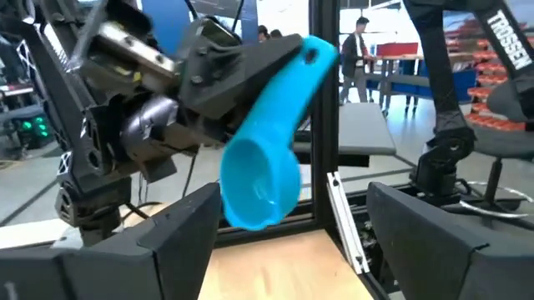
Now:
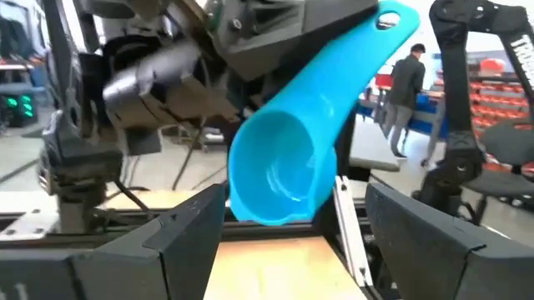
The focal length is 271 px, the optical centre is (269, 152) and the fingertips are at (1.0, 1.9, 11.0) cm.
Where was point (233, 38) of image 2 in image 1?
[196, 92]
